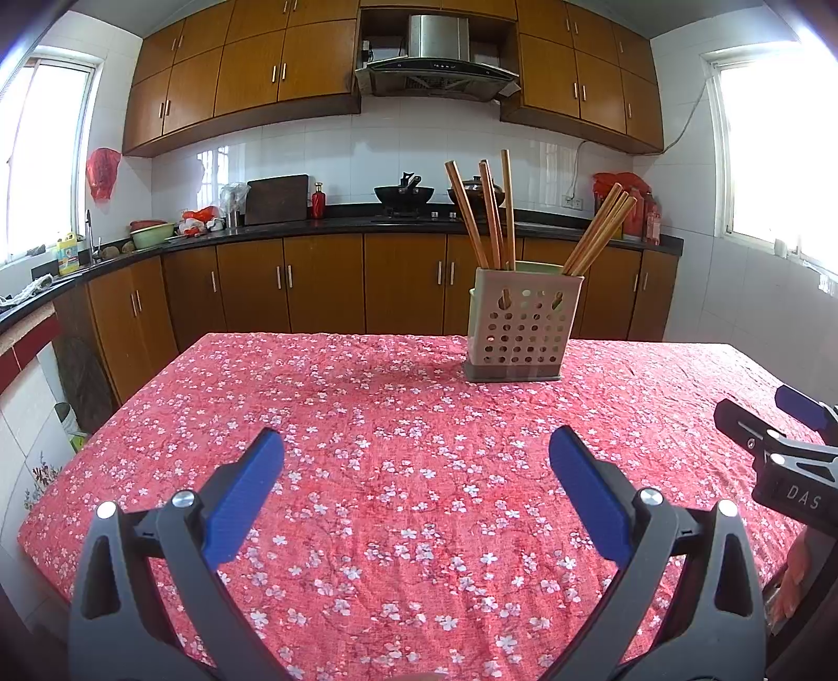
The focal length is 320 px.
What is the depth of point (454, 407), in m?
0.347
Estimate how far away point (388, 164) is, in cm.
175.4
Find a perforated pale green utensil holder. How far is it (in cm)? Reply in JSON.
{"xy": [522, 313], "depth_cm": 36.2}
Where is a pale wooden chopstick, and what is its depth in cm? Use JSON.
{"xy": [612, 197], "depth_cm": 27.2}
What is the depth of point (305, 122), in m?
1.593
